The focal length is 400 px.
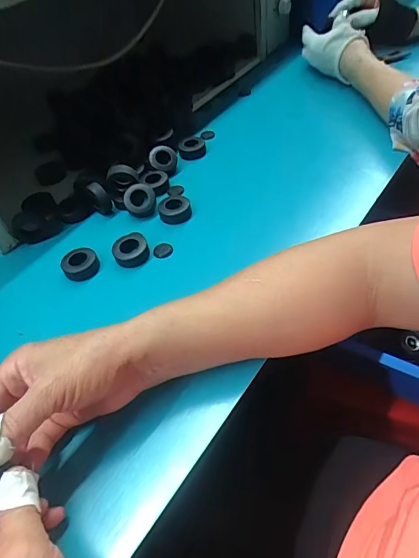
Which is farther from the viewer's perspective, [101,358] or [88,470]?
[88,470]

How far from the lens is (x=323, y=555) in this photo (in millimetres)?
375

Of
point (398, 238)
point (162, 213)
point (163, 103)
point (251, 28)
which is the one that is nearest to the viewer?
point (398, 238)

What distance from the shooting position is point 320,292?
29.9 centimetres

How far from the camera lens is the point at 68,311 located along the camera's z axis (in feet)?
1.423

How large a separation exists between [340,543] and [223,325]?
0.844 feet

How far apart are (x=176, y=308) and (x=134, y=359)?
4.8cm

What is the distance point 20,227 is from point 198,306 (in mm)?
302

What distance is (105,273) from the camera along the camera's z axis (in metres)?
0.434

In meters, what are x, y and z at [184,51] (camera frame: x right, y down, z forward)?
(-0.058, -0.532, 0.942)

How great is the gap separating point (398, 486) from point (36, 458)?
1.066 ft

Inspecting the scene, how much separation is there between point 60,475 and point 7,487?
0.071 metres

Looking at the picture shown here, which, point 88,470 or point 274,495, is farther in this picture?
point 274,495

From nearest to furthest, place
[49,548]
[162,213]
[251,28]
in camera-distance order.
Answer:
[49,548] < [162,213] < [251,28]

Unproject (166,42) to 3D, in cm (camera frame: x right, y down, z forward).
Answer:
(-10.0, -55.6, 94.8)

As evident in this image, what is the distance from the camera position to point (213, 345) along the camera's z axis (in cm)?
29.5

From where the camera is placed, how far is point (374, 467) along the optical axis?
413 millimetres

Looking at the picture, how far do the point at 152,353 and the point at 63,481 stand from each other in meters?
0.125

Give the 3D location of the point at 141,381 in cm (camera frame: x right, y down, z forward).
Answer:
(-4.9, 7.5, 29.1)

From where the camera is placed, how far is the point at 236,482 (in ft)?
1.606

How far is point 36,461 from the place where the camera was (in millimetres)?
274

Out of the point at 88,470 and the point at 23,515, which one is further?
the point at 88,470

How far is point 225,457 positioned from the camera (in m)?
0.494
